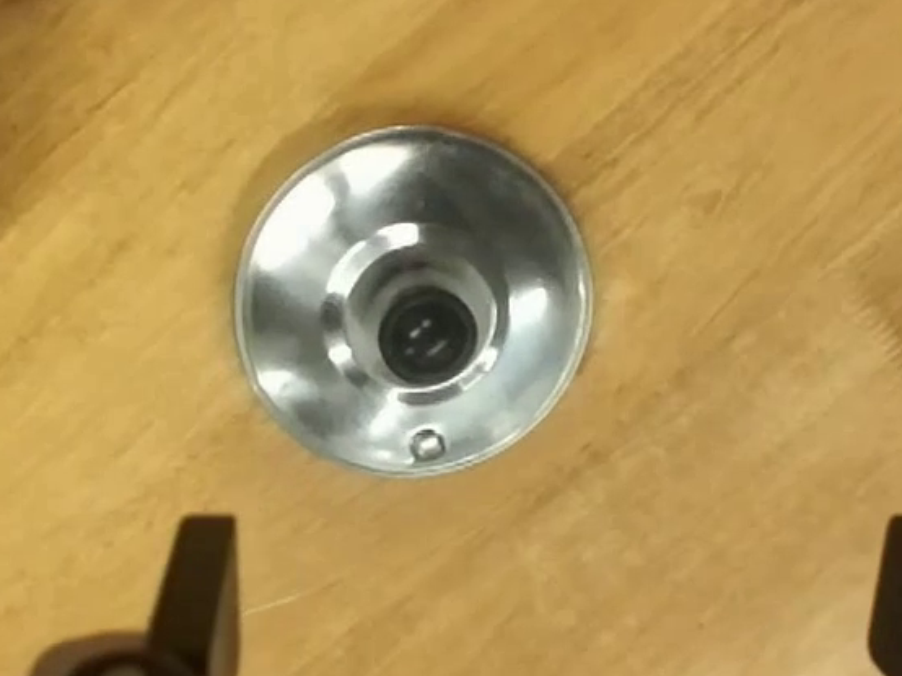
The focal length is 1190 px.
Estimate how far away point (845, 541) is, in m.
0.360
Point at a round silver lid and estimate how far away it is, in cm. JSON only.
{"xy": [417, 287], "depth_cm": 30.2}
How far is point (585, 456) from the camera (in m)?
0.345
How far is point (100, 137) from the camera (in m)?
0.302
